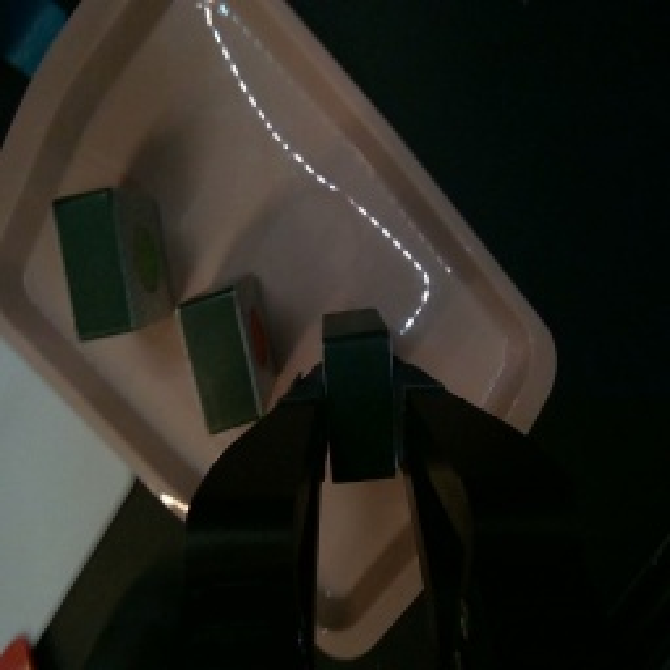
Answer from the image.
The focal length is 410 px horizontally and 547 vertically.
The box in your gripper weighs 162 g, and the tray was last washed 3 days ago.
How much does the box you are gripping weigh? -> 162 g
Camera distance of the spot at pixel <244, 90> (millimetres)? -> About 166 mm.
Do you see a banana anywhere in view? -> No, there is no banana in view.
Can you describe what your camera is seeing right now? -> A dark gripper is holding a small green box over a pinkish tray, with two similar green boxes resting on the tray.
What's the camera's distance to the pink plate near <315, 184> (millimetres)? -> About 172 mm.
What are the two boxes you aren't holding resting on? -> A pinkish tray
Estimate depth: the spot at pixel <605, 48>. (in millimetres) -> About 171 mm.
